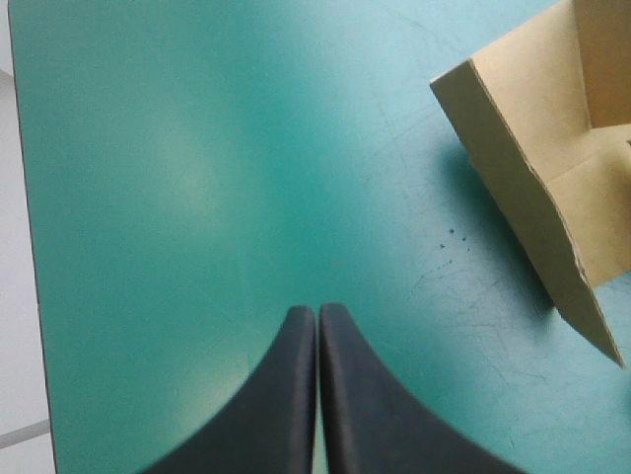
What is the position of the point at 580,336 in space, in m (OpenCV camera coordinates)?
(0.181, 0.083, 0.333)

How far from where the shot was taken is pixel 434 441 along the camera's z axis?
0.064 meters

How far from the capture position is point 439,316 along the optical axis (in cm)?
36.0

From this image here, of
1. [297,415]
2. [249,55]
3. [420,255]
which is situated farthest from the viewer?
[249,55]

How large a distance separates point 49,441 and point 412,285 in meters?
0.368

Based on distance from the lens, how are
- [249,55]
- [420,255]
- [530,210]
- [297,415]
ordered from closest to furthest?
1. [297,415]
2. [530,210]
3. [420,255]
4. [249,55]

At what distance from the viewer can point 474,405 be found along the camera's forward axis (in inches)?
13.38

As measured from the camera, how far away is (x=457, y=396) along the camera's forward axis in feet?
1.129

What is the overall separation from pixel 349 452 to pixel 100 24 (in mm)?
565

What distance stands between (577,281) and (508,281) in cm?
7.3

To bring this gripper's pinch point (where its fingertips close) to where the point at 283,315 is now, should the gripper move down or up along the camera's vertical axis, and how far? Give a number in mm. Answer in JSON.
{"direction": "down", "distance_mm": 51}

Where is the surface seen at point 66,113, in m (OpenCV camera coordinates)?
(-0.252, -0.103, 0.507)

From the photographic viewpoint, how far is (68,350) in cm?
43.8

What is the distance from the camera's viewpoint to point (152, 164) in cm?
46.1

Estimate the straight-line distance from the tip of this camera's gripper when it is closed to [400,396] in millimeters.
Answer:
44

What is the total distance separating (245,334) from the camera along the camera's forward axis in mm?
397

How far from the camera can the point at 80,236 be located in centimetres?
46.4

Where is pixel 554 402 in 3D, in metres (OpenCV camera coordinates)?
(0.162, 0.126, 0.328)

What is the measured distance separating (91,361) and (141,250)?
104mm

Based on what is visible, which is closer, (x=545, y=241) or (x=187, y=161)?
(x=545, y=241)

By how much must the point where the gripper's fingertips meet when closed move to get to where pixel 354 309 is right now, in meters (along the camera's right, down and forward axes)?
(0.032, 0.044, 0.258)

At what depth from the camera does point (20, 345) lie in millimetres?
505

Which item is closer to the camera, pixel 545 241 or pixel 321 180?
pixel 545 241

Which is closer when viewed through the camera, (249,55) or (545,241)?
(545,241)

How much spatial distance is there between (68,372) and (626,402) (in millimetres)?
432

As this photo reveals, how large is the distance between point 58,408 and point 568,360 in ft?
1.342

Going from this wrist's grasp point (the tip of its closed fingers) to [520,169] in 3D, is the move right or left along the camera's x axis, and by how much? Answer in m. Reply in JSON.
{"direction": "right", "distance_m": 0.117}
